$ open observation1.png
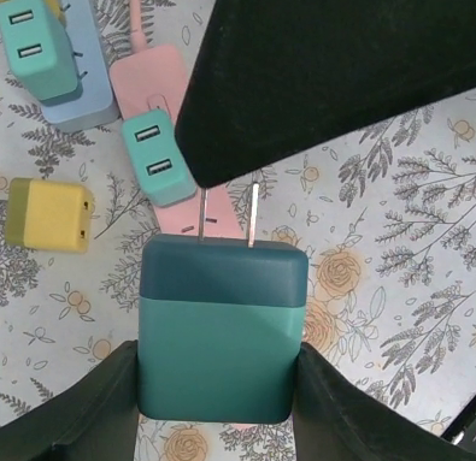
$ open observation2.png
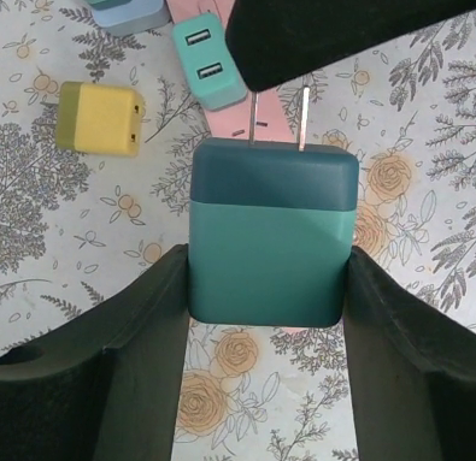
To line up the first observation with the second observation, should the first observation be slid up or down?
Up
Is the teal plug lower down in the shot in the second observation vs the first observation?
No
